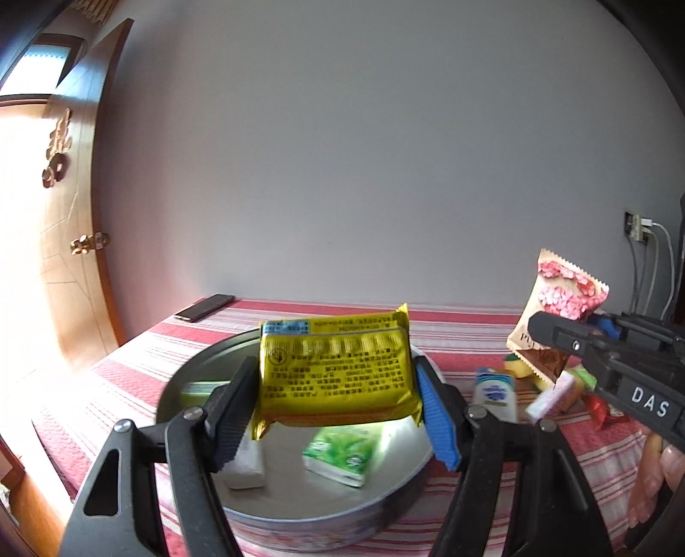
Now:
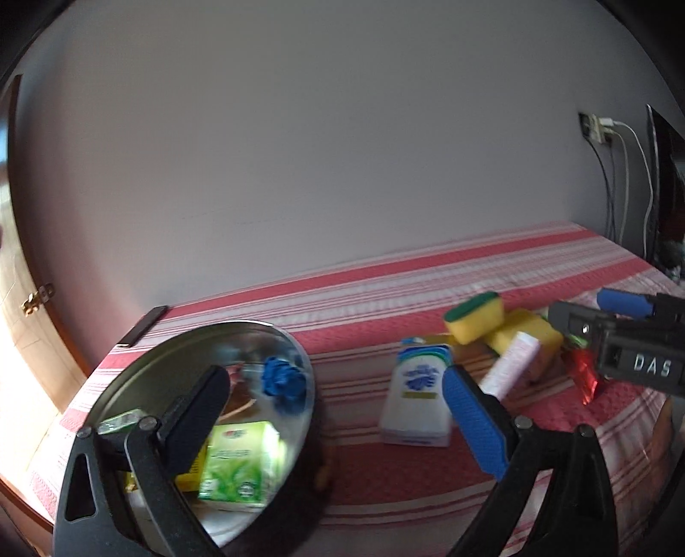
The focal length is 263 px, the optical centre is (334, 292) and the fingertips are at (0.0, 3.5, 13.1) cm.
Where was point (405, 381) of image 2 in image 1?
[485, 394]
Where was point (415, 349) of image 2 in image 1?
[488, 375]
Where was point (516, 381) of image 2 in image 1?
[551, 409]
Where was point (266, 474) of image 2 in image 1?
[377, 450]
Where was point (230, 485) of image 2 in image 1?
[341, 453]
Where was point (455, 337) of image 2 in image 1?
[515, 371]
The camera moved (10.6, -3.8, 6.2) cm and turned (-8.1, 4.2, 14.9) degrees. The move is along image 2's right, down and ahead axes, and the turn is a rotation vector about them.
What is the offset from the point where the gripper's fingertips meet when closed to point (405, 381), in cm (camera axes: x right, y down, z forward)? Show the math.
In image 1: (485, 394)
Lens distortion: too large to triangulate
Depth ≈ 19.3 cm
Right of the camera ≈ 5.6 cm
Down from the camera ≈ 7.0 cm
From the fingertips = (right, down, depth) − fingertips = (5.6, 7.0, 19.3) − (0.0, 3.5, 13.1) = (5.6, 3.5, 6.2) cm
If I closed now, would that point be between the fingertips? no
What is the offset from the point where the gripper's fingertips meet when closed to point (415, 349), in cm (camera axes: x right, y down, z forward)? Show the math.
In image 1: (488, 375)
Lens distortion: too large to triangulate
Depth ≈ 22.1 cm
Right of the camera ≈ 7.1 cm
Down from the camera ≈ 5.0 cm
From the fingertips = (right, down, depth) − fingertips = (7.1, 5.0, 22.1) − (0.0, 3.5, 13.1) = (7.1, 1.5, 9.0) cm
If I closed now, would that point be between the fingertips? no
